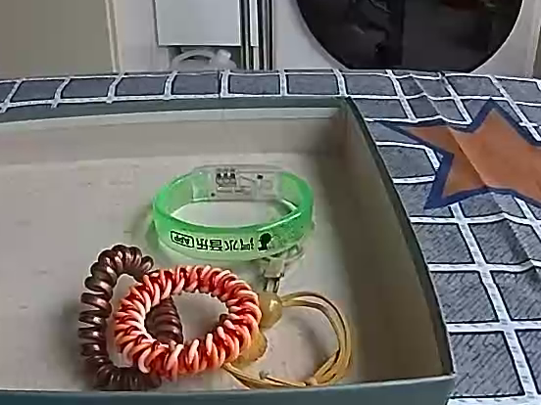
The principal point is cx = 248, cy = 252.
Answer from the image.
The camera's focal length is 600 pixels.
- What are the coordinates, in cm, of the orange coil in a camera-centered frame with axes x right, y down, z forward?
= (-0.3, 2.6, 20.3)
